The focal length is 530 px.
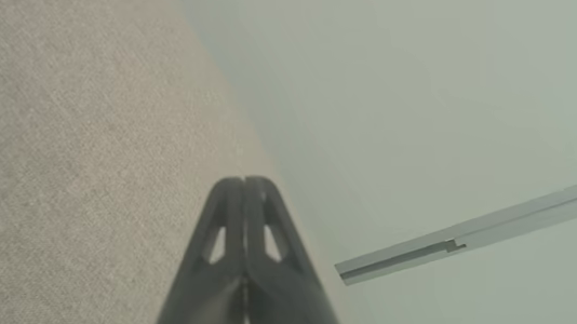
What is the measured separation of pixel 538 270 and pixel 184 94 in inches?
28.96

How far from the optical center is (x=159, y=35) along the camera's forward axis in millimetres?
375

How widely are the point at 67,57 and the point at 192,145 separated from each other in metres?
0.11

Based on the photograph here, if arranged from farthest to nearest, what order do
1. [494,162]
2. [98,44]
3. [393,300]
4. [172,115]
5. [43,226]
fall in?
[393,300] → [494,162] → [172,115] → [98,44] → [43,226]

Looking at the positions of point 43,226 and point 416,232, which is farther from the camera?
point 416,232

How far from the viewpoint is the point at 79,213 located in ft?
0.76

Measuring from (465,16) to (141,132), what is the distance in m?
0.53

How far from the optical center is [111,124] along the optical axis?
0.28 meters

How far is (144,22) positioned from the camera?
359 mm

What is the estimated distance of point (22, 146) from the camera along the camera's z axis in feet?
0.70

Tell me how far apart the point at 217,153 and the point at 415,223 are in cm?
57.2

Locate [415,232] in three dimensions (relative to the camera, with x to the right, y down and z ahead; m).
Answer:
(0.205, 0.114, 0.895)

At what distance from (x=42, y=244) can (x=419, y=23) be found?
59.6 cm

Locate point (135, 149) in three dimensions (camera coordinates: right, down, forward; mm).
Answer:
(-85, -7, 288)

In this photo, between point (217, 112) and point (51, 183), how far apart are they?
20.5cm

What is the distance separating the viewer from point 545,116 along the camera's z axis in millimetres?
758

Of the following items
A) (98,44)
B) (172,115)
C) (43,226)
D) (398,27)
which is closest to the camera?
(43,226)

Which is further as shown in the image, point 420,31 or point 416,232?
point 416,232

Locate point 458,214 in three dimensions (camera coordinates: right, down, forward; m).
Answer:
(0.266, 0.081, 0.865)

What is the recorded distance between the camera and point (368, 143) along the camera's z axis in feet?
2.64

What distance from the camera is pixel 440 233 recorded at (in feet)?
2.93

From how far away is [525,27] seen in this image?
0.69 metres

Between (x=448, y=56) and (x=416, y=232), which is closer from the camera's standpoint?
(x=448, y=56)
